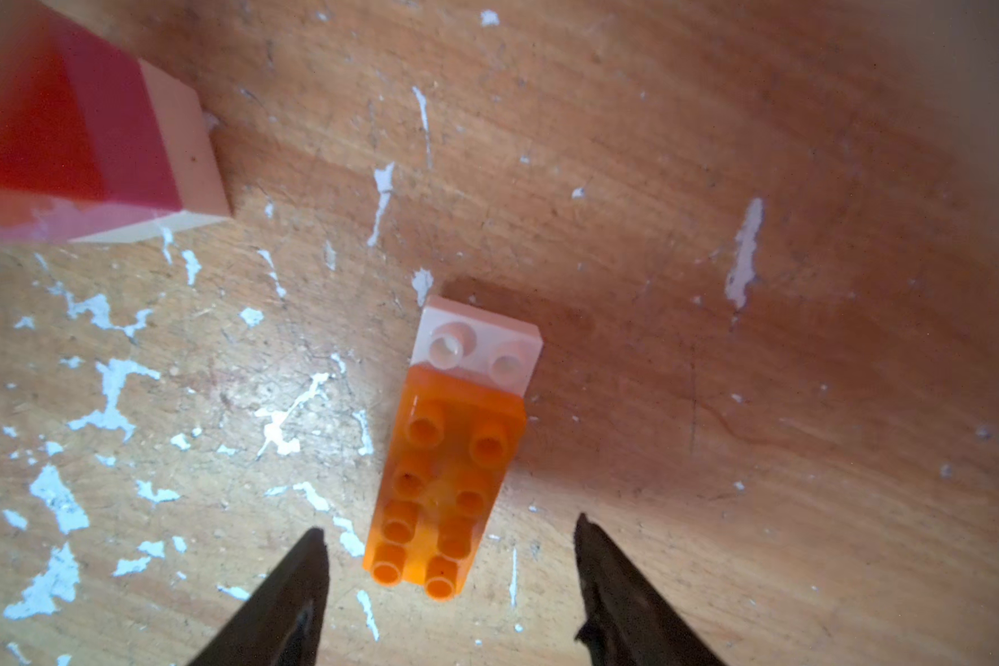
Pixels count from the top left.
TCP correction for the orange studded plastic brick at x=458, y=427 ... 0.0 in right, 1.1 in up
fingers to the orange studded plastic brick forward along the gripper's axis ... 0.4 in
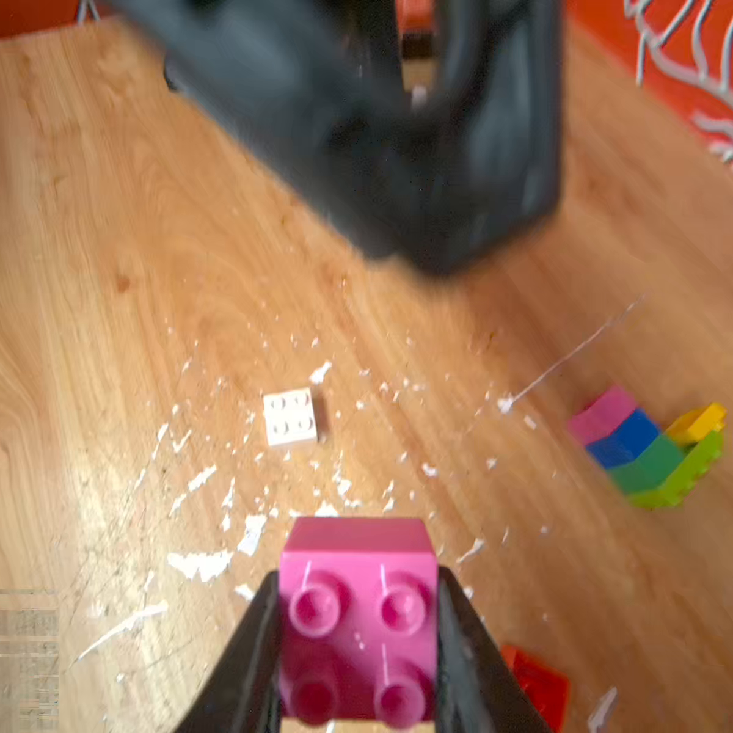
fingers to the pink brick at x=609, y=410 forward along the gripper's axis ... 7.9 in
